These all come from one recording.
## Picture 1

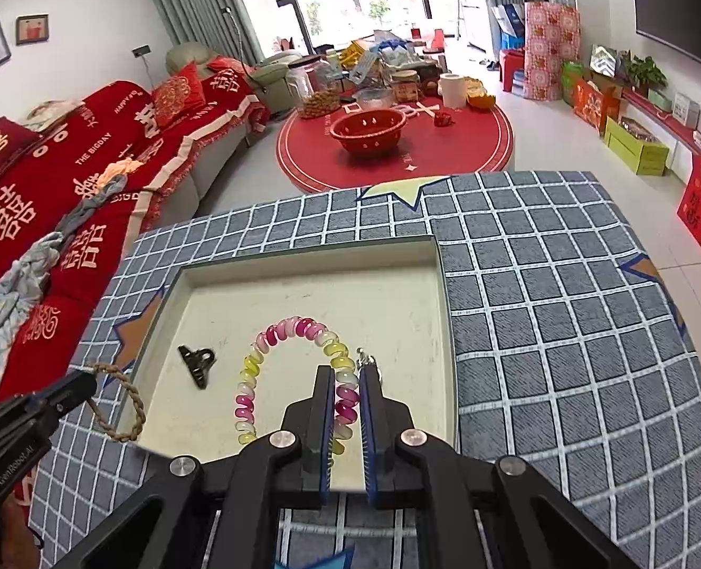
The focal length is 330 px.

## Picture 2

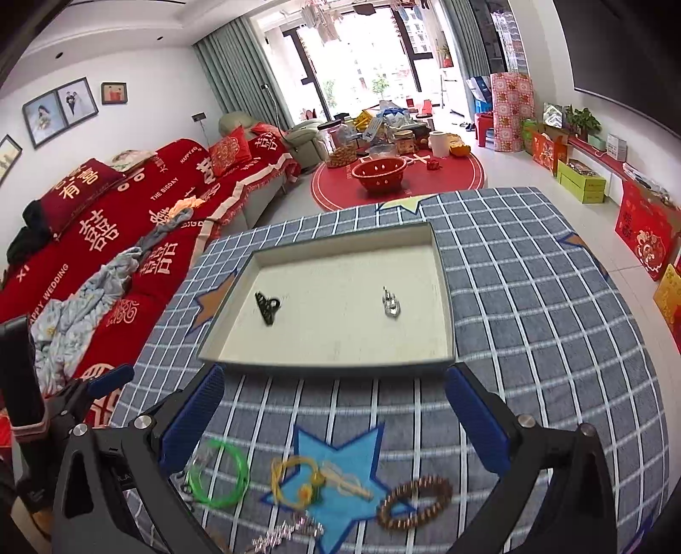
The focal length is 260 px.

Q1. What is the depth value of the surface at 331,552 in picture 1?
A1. 16.3 cm

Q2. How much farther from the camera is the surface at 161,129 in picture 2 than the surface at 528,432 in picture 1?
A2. 156.5 cm

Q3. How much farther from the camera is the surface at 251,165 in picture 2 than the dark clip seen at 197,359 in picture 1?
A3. 145.2 cm

